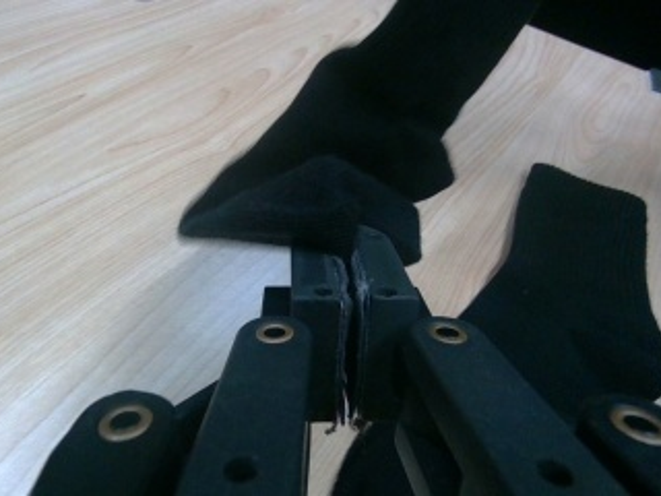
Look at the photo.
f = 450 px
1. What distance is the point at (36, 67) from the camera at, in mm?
The camera is 295 millimetres from the point at (36, 67).
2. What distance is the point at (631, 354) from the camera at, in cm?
The camera is 21.9 centimetres from the point at (631, 354).
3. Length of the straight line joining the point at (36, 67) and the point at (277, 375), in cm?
It comes to 33.6 centimetres.
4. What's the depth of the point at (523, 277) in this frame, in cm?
That's 23.9 centimetres.
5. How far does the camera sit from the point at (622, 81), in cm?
That's 42.8 centimetres.
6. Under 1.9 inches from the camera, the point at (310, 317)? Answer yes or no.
No
